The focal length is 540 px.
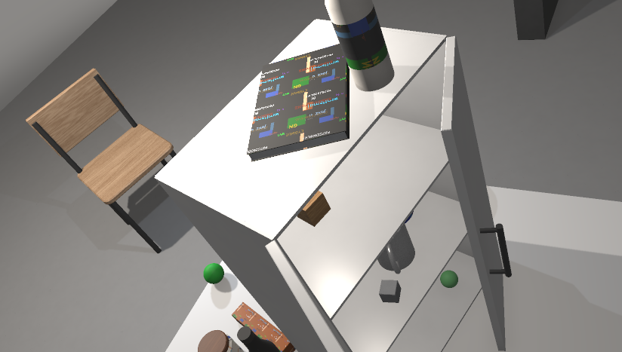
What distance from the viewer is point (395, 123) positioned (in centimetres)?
103.7

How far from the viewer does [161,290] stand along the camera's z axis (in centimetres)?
273.4

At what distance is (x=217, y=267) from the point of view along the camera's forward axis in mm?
1471

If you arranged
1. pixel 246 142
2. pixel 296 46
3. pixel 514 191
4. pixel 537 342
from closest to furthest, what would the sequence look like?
1. pixel 246 142
2. pixel 296 46
3. pixel 537 342
4. pixel 514 191

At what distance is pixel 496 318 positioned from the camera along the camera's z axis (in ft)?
3.30

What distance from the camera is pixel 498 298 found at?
1060mm

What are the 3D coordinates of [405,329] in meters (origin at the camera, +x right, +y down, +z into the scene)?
(0.210, 0.342, 1.203)

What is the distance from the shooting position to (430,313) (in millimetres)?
1207

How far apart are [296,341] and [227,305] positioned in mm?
345

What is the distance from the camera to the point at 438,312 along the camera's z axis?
3.945 feet

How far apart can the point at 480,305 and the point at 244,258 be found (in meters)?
0.60

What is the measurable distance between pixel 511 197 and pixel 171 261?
6.511ft

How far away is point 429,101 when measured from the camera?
944mm

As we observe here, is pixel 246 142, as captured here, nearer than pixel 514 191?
Yes

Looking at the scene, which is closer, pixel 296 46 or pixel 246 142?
pixel 246 142

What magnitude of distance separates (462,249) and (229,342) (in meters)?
0.58

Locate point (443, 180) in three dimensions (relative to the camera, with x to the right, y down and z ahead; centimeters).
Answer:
(26.9, 0.9, 110.2)

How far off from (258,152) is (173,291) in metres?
2.12

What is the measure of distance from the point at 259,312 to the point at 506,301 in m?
0.60

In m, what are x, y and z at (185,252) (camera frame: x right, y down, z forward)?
(-0.664, 0.406, 2.856)

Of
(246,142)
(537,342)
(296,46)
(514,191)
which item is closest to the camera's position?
(246,142)

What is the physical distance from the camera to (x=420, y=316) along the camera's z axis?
1.21 m
